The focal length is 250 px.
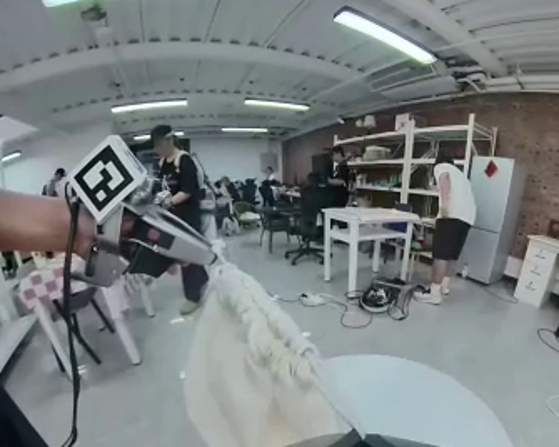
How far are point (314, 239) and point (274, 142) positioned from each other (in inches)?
163.04

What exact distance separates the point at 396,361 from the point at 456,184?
1.986 meters

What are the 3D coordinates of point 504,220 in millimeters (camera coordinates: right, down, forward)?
(2334, -214, 2055)

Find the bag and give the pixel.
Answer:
[246, 364]

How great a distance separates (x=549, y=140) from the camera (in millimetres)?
1891

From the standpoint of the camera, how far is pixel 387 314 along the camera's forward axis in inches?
71.89

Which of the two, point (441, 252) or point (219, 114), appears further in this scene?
point (219, 114)

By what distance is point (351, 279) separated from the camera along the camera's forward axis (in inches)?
84.80

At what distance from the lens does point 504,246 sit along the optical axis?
85.91 inches

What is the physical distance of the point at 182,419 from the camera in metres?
1.074

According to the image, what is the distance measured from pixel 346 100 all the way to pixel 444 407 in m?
5.389

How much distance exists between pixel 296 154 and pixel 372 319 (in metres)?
5.437

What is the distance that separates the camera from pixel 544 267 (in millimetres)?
1576

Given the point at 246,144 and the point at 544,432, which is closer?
the point at 544,432

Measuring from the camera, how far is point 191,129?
651.5 cm

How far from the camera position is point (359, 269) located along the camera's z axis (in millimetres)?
2883

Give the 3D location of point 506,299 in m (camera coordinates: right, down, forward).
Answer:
(2.317, 0.638, 1.823)

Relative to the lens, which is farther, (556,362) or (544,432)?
(556,362)
